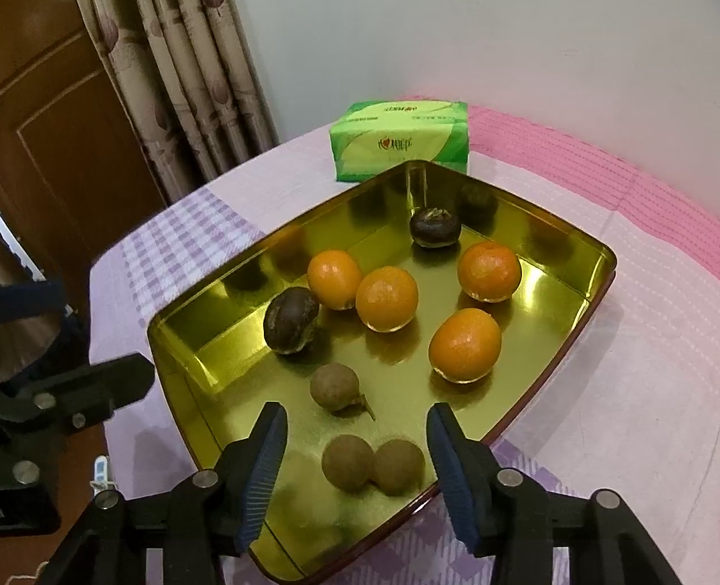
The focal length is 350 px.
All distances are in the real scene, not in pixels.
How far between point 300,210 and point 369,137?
0.096 metres

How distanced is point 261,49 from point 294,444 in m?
1.085

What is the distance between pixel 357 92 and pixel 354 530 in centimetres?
77.3

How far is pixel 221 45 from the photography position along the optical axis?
83.1 centimetres

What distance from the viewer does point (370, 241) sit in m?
0.272

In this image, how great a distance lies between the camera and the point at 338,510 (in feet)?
0.469

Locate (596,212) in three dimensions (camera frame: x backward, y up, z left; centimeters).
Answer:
(-26.5, 7.9, -21.9)

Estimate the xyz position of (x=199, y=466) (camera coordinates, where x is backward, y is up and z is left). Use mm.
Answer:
(-121, -71, 68)

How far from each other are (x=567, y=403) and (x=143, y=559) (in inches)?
7.75

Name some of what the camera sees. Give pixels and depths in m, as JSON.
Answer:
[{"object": "gold tray", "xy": [509, 378], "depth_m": 0.176}, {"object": "oranges", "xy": [464, 345], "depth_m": 0.162}]

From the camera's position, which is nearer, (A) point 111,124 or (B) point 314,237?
(B) point 314,237

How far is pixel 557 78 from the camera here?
0.341 m

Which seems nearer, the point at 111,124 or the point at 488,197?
the point at 488,197

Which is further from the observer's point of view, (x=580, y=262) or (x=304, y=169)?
(x=304, y=169)

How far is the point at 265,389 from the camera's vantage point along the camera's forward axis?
7.76 inches

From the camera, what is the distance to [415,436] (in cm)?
16.4

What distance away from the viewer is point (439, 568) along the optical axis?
0.381 feet

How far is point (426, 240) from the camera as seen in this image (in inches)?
9.76
